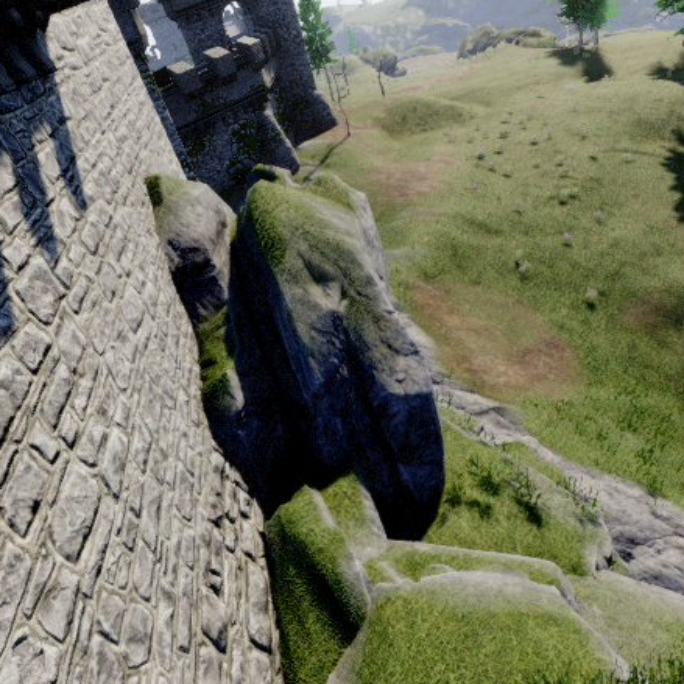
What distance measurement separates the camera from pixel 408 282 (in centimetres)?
2387

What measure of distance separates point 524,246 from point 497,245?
1.56m

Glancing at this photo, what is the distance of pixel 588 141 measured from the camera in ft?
120

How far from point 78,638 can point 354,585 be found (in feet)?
15.0

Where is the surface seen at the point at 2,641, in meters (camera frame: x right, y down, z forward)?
(-2.23, 1.94, 3.24)

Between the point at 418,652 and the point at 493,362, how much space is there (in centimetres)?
1566

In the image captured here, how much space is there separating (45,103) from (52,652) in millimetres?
6465

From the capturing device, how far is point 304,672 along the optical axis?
7220mm

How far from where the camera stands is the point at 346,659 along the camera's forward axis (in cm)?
724

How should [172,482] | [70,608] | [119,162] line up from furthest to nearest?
[119,162] → [172,482] → [70,608]

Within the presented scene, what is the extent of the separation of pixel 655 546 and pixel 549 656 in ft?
33.9

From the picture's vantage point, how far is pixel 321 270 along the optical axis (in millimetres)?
10466

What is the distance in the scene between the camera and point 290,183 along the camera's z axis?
1306 cm

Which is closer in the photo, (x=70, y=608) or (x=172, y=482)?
(x=70, y=608)

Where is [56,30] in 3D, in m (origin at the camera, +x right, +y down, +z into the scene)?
(-4.76, -5.21, 7.63)

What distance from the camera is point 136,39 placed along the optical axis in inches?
977

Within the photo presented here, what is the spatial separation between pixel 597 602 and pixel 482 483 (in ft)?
11.0

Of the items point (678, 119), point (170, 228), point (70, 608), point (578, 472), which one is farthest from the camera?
point (678, 119)

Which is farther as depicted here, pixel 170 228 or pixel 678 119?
pixel 678 119

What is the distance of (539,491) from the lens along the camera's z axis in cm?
1239

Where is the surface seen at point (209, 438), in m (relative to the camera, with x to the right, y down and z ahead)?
(-2.43, 1.72, 9.01)

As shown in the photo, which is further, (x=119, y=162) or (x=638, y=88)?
(x=638, y=88)

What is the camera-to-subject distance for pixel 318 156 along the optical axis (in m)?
40.2
